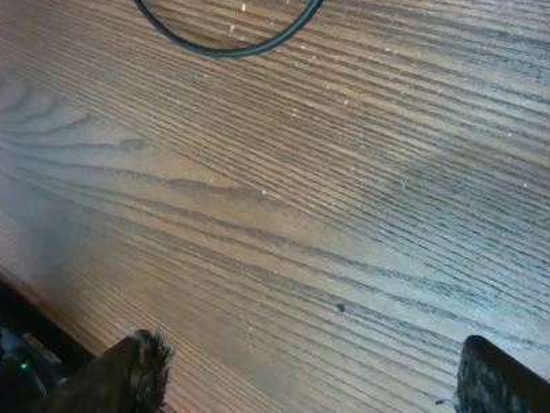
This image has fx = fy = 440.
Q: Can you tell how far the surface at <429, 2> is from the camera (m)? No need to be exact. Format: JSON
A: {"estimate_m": 0.14}
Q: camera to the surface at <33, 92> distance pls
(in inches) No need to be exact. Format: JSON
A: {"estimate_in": 12}
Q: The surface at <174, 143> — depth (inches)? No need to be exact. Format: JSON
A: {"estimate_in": 9}
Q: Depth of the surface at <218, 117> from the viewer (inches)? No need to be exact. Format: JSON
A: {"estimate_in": 8}
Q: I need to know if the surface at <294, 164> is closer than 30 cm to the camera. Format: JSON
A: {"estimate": true}
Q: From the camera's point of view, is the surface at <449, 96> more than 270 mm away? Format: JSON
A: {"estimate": false}
